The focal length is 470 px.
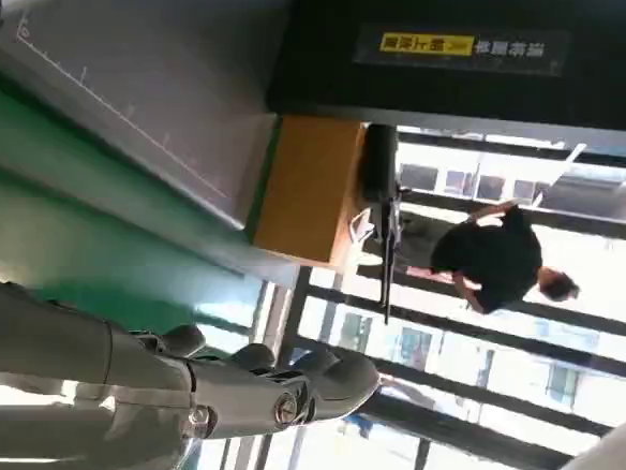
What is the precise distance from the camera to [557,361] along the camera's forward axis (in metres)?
2.851

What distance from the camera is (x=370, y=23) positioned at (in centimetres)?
53.1

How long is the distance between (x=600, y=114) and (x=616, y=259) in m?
2.838

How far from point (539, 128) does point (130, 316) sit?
1.466 feet

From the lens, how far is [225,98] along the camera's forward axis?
450 mm

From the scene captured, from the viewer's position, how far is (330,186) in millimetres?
656

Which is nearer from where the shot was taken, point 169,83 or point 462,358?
point 169,83

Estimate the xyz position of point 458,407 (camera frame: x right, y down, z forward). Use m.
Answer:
(0.875, 1.054, 2.949)

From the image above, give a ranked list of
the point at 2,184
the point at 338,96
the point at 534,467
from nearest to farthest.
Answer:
the point at 2,184
the point at 338,96
the point at 534,467

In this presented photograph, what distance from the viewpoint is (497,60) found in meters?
0.490

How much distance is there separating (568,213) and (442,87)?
2916 millimetres

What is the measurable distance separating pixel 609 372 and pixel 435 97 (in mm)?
2838

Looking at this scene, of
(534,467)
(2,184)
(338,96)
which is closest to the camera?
(2,184)

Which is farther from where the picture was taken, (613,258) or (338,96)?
(613,258)

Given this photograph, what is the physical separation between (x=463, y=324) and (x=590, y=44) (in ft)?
9.175

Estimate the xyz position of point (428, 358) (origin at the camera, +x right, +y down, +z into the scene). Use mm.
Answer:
(731, 802, 3102)

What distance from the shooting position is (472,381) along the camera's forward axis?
117.04 inches

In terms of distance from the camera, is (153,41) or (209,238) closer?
(153,41)

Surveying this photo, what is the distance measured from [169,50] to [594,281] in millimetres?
3089

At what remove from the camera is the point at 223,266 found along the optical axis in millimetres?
625

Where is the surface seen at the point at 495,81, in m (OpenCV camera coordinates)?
(0.180, -0.154, 0.486)

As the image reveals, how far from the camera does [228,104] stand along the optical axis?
0.459m

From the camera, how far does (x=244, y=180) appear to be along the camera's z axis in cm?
53.1
